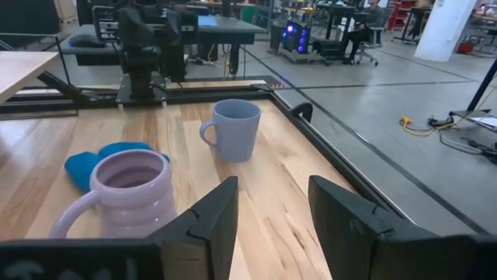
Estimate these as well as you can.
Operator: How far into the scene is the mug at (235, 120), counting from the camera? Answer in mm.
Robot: 428 millimeters
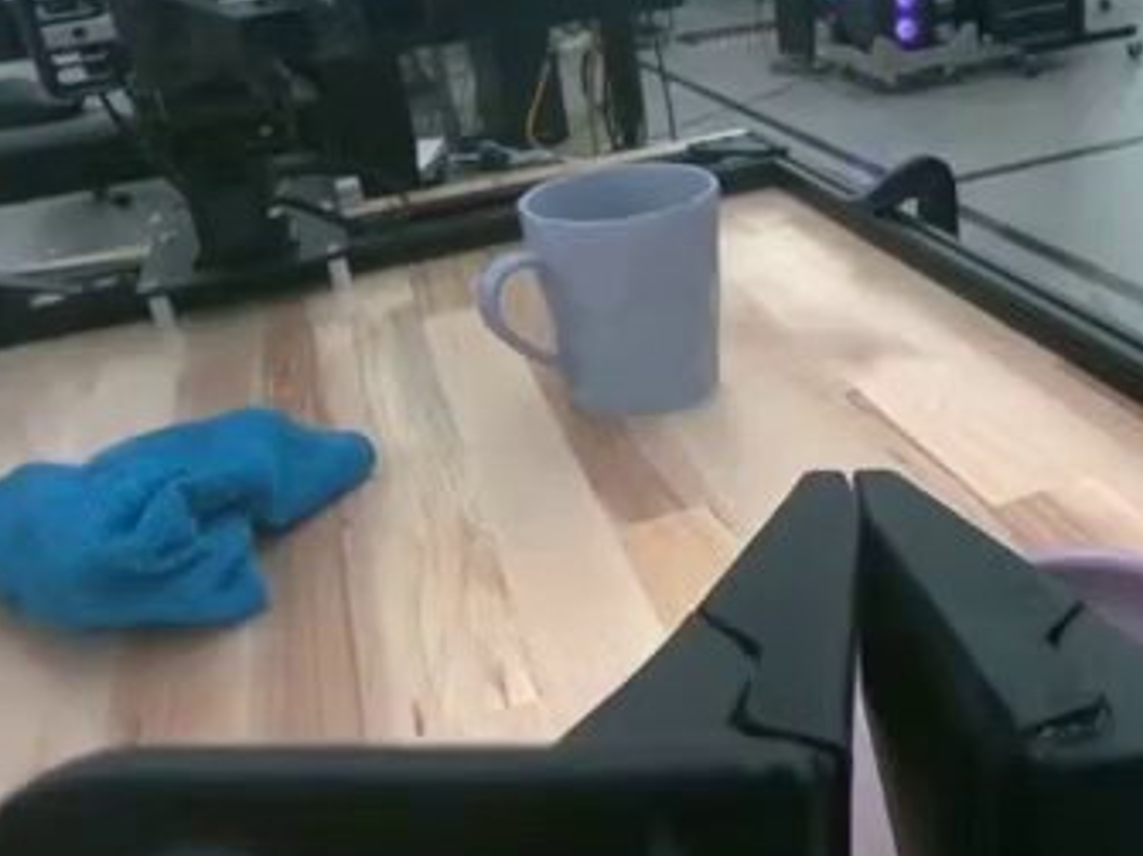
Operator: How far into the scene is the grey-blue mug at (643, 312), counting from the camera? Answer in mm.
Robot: 480 millimeters
